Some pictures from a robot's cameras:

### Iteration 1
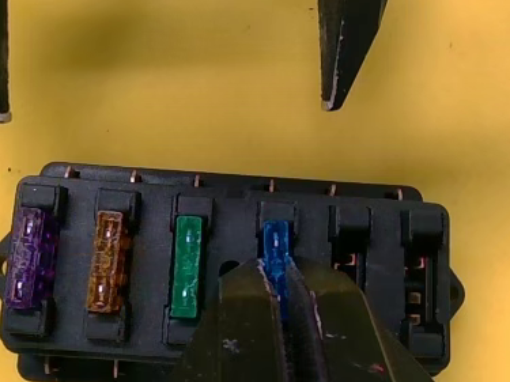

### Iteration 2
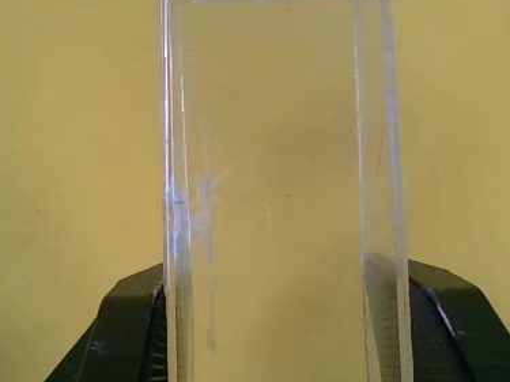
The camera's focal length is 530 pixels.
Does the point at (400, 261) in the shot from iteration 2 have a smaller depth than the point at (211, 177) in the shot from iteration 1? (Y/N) Y
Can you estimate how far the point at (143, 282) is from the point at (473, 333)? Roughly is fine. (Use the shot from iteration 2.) ~2 in
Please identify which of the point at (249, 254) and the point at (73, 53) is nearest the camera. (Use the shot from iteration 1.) The point at (249, 254)
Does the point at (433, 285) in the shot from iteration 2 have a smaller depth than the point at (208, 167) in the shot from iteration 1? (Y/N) Y
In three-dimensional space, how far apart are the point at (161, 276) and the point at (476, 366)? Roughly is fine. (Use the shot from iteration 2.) ~2 in
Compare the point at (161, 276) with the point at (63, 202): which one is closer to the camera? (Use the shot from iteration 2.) The point at (161, 276)
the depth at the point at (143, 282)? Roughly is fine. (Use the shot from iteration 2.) ~3 in
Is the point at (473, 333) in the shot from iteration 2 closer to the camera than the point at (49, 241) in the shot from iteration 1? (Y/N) Y
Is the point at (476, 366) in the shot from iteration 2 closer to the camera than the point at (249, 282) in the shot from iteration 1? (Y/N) Y
